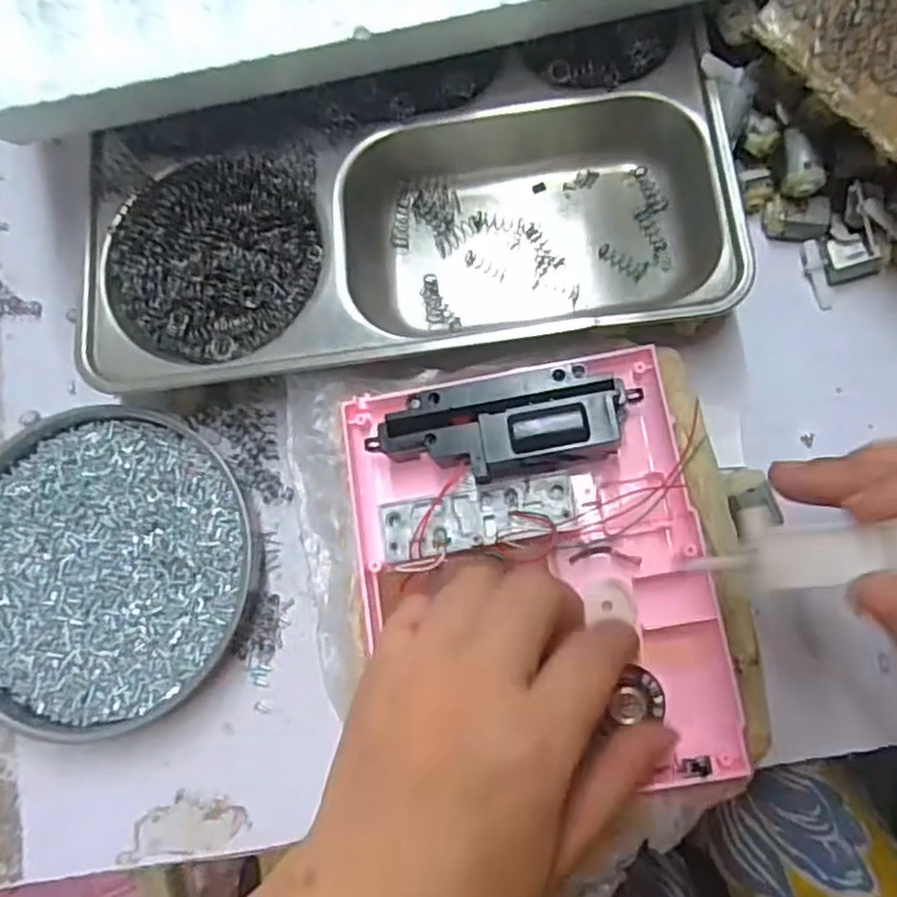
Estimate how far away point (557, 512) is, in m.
0.25
